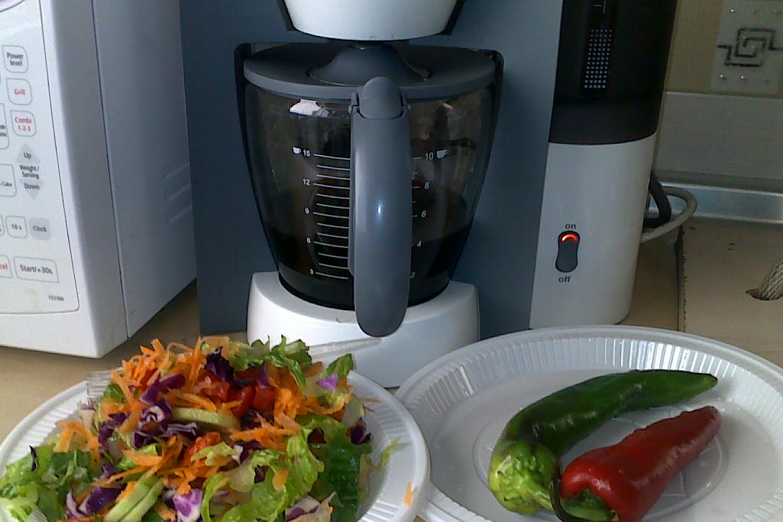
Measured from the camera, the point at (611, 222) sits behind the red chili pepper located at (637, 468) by 13.4 centimeters.
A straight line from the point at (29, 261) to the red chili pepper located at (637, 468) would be 33.1 centimeters long.
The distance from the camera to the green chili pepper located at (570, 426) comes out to 65.3 centimeters.
